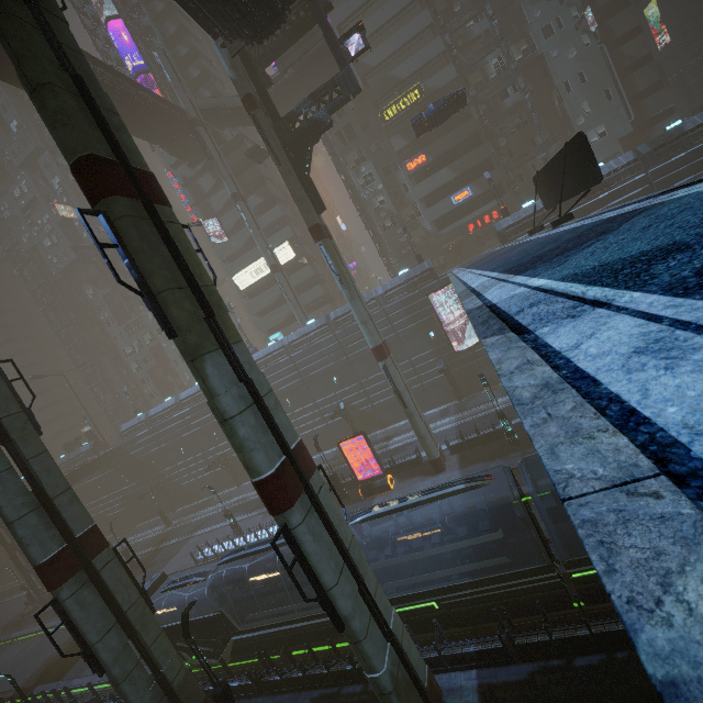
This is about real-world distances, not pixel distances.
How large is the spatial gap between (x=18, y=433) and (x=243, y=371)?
1078 cm

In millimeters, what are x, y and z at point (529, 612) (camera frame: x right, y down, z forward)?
(6625, 9683, 13047)

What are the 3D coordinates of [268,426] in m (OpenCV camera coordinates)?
(-2.36, 2.14, 9.99)

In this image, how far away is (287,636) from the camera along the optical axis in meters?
16.2

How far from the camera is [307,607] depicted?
16250 mm

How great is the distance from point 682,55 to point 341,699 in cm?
5729

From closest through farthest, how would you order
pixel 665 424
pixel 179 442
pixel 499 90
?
1. pixel 665 424
2. pixel 499 90
3. pixel 179 442

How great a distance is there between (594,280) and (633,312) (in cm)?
144

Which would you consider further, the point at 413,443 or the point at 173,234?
the point at 413,443

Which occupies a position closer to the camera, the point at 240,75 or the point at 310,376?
the point at 240,75

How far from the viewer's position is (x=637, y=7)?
3628 centimetres

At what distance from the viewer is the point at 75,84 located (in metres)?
9.02

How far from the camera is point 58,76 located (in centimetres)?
860

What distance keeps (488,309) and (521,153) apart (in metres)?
47.4

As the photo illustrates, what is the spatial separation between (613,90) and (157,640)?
5814 centimetres

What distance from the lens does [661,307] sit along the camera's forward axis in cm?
211

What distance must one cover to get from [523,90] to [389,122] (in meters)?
14.6

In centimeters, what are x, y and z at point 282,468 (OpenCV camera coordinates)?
(-189, 322, 966)

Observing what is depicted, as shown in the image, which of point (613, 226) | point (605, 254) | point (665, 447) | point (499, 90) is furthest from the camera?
point (499, 90)

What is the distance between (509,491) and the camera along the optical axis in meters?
20.3

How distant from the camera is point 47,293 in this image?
63.2 m

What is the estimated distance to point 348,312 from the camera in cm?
3753

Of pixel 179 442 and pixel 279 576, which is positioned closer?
pixel 279 576
